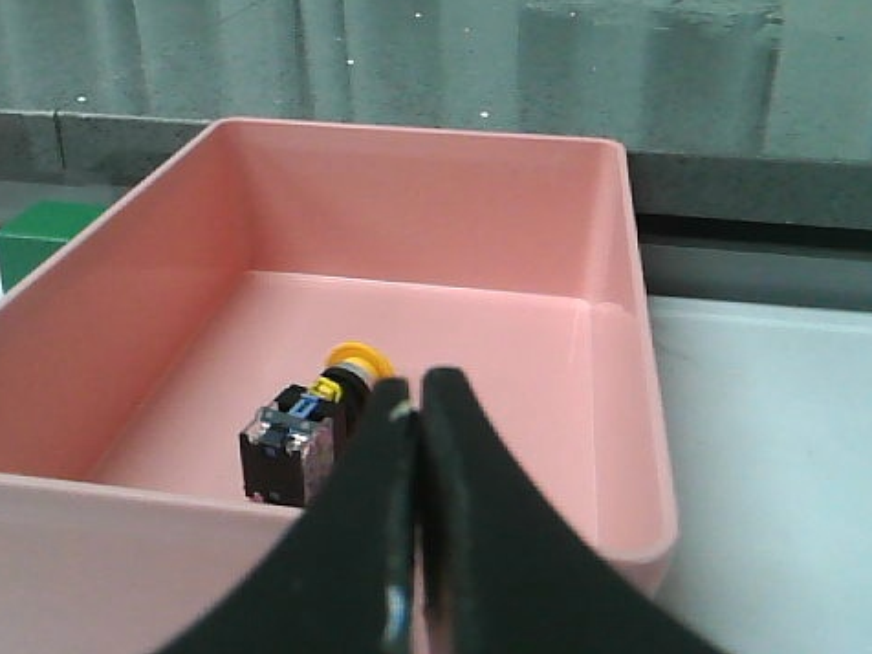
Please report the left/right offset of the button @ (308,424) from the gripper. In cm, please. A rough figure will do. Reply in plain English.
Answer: Seen from the wrist camera, the button @ (308,424) is offset from the fingertips by 5cm left.
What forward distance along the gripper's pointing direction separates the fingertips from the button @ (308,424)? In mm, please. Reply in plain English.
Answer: Depth-wise, along the approach, the button @ (308,424) lies in front of the fingers by 209mm.
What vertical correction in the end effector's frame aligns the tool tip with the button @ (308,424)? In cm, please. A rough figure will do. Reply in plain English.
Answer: The up/down move of the end effector in its own frame that lines it up with the button @ (308,424) is 14cm down.
